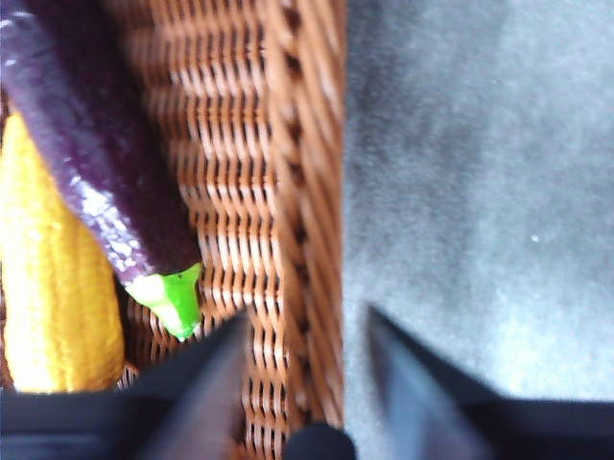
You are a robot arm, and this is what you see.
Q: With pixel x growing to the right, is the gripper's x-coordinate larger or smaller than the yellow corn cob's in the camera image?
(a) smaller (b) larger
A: (b) larger
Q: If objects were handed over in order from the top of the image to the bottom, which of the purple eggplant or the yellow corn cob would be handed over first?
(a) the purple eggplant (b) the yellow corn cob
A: (a) the purple eggplant
